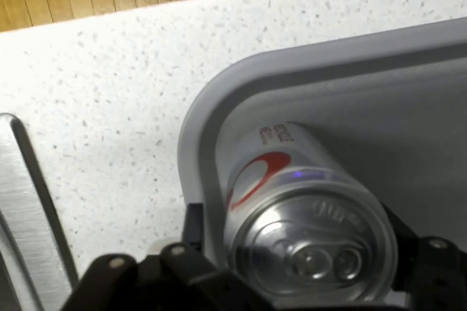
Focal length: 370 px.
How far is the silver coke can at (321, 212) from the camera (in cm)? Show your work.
True size ≈ 5.4 cm
Edges: (226, 220), (382, 207)
Size in the image = √((382 - 226)² + (220 - 207)²) = 157 px
Distance from the camera = focal length × true size / size in the image = 370 × 5.4 / 157 = 12.7 cm
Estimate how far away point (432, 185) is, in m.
0.22
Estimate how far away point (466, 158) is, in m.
0.21
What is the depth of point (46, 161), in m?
0.23
